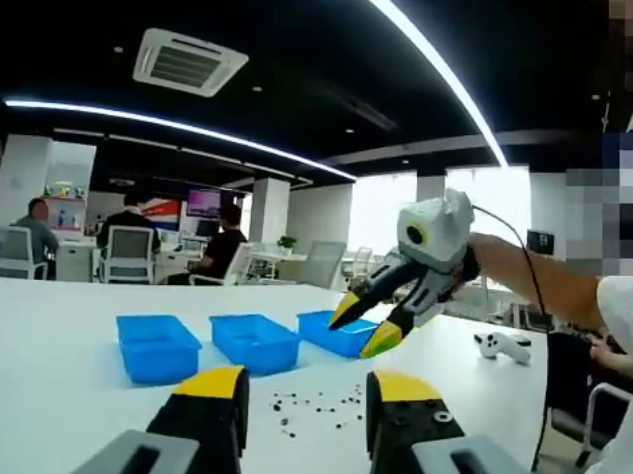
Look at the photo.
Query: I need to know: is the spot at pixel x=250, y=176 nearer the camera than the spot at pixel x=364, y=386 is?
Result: no
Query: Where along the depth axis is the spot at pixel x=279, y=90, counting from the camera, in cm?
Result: about 274 cm
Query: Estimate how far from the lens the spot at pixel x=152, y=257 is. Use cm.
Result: about 236 cm
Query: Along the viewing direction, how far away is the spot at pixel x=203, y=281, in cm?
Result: about 222 cm
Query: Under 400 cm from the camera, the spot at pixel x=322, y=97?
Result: yes
